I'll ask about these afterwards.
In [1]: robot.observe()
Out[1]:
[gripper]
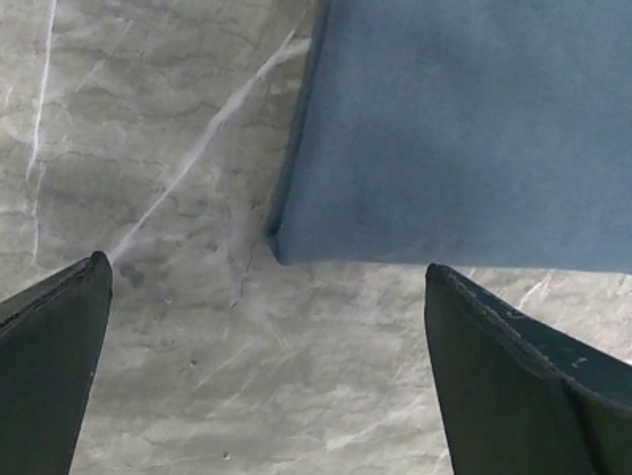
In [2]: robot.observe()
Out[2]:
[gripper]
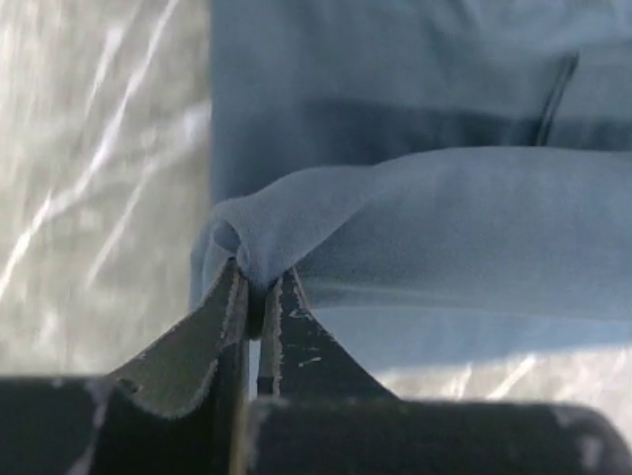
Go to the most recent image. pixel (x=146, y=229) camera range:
251 mm
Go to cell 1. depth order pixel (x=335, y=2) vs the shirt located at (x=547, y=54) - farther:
The shirt located at (x=547, y=54)
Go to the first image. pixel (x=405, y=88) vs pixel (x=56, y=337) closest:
Pixel (x=56, y=337)
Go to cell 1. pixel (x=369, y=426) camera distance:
238 mm
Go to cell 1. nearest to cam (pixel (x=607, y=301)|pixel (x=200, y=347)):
Pixel (x=200, y=347)
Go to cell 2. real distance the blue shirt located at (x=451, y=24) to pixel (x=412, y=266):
131 mm
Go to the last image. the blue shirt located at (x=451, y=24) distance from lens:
247 mm
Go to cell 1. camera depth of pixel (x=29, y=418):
106 mm
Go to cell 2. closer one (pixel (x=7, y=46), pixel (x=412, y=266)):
Pixel (x=412, y=266)
